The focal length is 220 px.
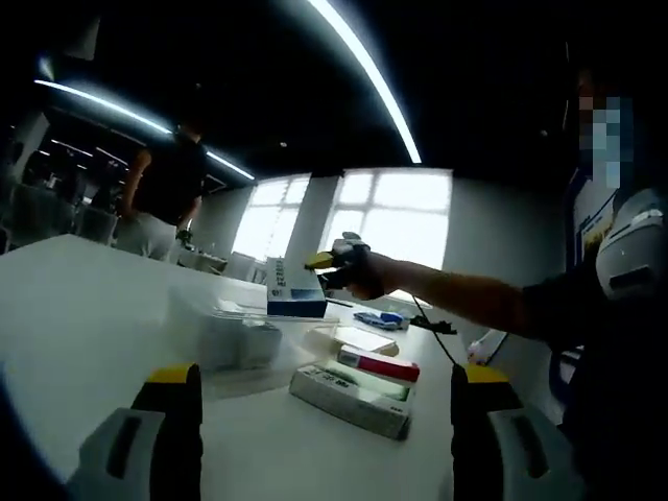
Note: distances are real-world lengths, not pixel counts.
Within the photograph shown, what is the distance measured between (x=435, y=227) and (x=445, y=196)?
0.395 meters

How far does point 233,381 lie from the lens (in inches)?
7.46

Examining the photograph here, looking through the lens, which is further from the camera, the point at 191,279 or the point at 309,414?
the point at 191,279

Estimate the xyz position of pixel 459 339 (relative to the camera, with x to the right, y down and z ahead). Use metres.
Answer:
(0.738, 0.430, 1.053)

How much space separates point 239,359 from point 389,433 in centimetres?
17.3

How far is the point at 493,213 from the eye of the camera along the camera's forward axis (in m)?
1.843

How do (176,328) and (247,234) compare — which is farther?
(247,234)

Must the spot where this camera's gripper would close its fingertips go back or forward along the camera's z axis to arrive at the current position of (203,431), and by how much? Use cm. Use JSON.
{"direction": "back", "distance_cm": 2.3}

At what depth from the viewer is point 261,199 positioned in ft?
13.368

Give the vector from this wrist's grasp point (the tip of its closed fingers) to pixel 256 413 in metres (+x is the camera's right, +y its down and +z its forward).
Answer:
(-0.061, 0.078, 0.026)

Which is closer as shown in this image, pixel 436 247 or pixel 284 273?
pixel 284 273

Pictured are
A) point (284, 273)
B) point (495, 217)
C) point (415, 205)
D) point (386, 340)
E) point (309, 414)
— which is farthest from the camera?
point (415, 205)

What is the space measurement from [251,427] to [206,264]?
3.523 meters

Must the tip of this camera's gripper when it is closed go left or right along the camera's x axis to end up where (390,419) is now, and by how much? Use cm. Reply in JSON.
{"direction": "right", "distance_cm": 5.6}

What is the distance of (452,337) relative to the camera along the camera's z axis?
1073mm

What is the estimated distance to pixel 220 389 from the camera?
0.166 metres

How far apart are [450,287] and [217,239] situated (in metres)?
4.888

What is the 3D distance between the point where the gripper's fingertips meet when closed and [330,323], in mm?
207

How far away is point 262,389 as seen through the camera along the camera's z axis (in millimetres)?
195

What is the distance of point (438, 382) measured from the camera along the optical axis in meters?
0.327

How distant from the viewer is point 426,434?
158 millimetres

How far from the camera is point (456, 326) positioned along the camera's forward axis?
184.1 cm

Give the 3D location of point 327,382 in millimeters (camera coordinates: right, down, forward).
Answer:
(-3, 118, 199)

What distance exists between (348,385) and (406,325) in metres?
0.945

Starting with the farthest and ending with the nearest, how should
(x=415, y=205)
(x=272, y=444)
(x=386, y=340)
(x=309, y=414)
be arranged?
(x=415, y=205)
(x=386, y=340)
(x=309, y=414)
(x=272, y=444)

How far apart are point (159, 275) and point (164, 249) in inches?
30.33

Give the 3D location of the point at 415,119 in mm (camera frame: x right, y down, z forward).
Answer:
(950, -1615, 1933)
